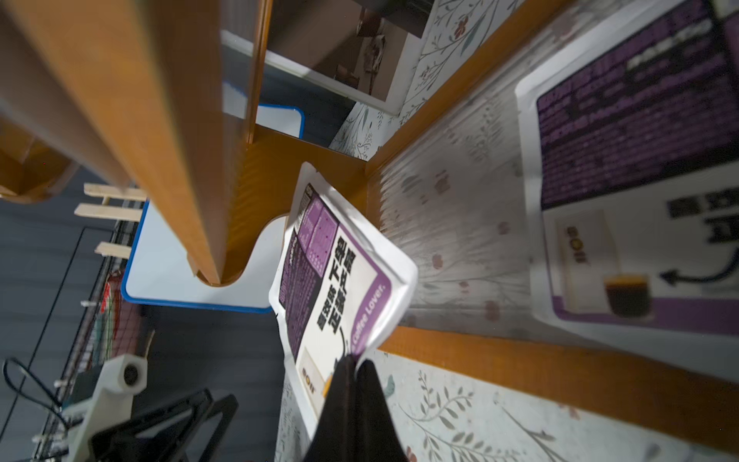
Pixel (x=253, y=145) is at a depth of 24 cm.
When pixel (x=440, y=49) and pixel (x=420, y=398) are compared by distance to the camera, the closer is pixel (x=420, y=398).
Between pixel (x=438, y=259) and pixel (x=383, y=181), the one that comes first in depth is pixel (x=438, y=259).
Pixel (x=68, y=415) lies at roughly 20 cm from the camera.
